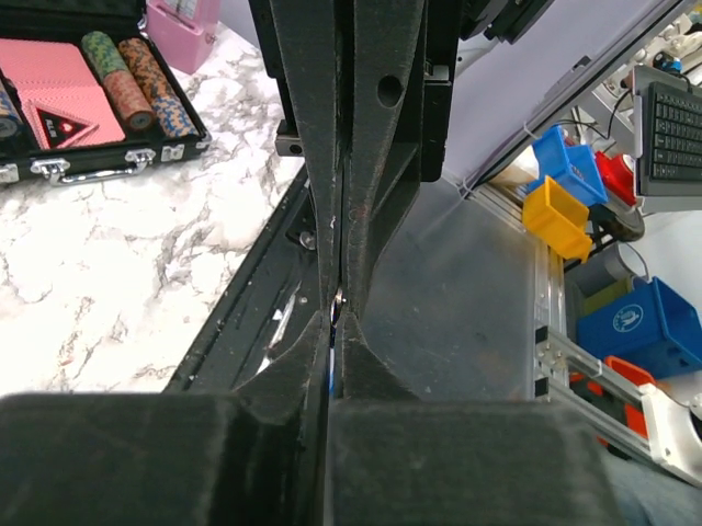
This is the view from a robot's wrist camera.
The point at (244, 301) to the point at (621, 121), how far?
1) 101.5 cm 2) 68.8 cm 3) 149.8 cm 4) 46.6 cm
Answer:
2)
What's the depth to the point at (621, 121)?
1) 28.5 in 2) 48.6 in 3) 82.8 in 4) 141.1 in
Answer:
1)
